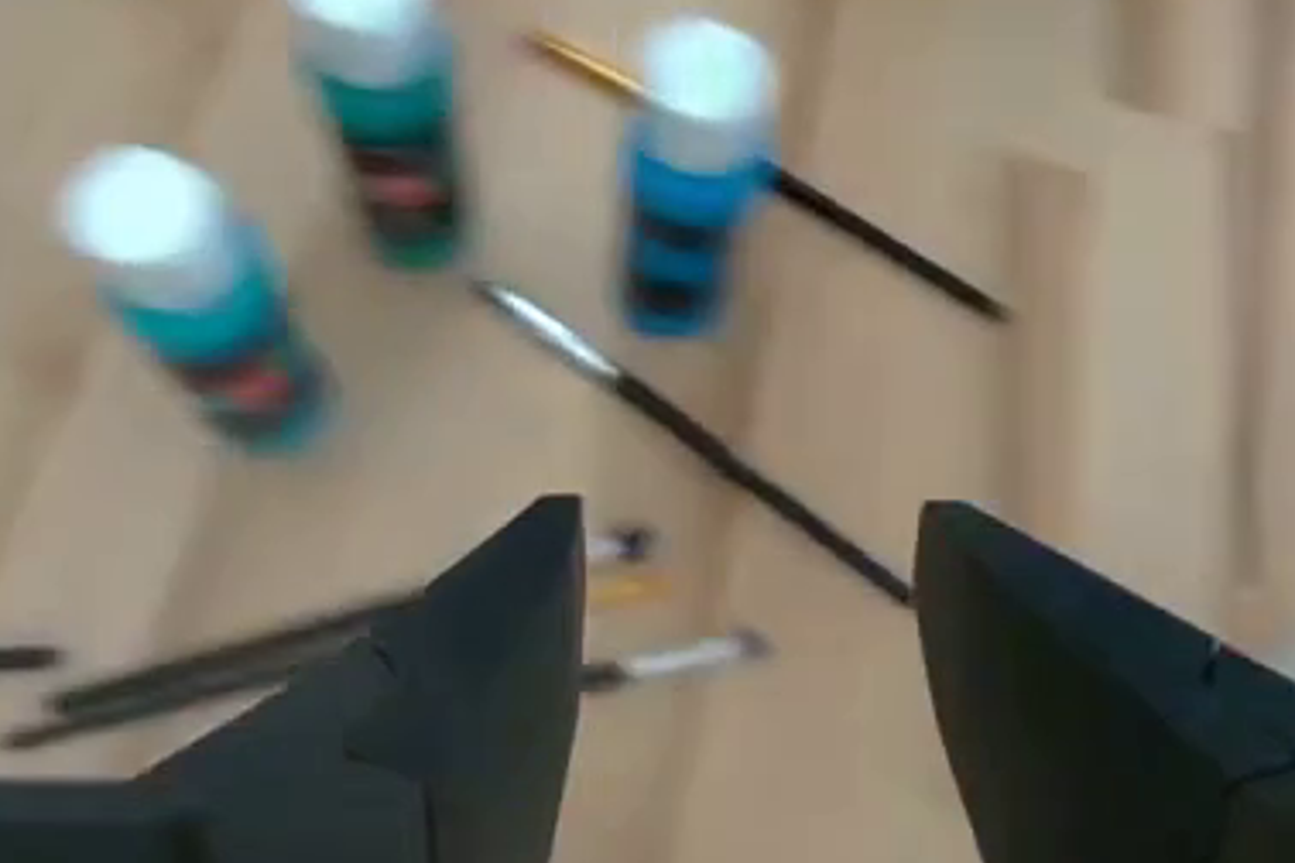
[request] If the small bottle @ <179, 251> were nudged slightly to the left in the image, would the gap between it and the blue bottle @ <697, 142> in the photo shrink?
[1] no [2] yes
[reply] 1
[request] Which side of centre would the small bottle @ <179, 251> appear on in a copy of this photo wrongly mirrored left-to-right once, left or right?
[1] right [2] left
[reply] 1
